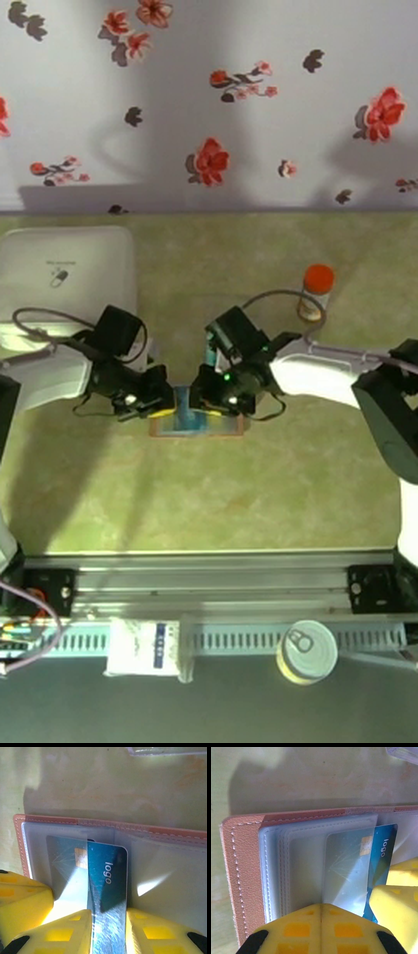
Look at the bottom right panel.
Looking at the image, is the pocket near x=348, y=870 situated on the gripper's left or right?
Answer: Right
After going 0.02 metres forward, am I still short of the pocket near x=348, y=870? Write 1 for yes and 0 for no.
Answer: 0
